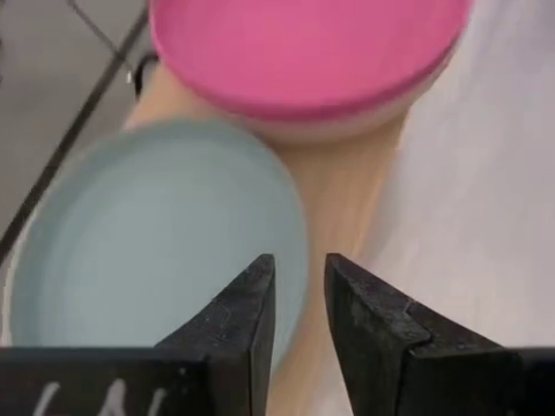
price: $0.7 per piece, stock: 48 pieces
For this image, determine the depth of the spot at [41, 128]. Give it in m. 1.656 meters
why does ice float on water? ice is less dense than liquid water, so it floats.
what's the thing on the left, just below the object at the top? a pale teal round plate or lid
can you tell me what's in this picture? a gripper's two black fingers reach in over a pale teal round dish and a bright pink-topped one, on a light brown surface with a whitish area to the right.
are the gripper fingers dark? yes, they're black
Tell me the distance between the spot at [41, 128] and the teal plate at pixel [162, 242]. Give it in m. 1.777 meters
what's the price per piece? $0.7
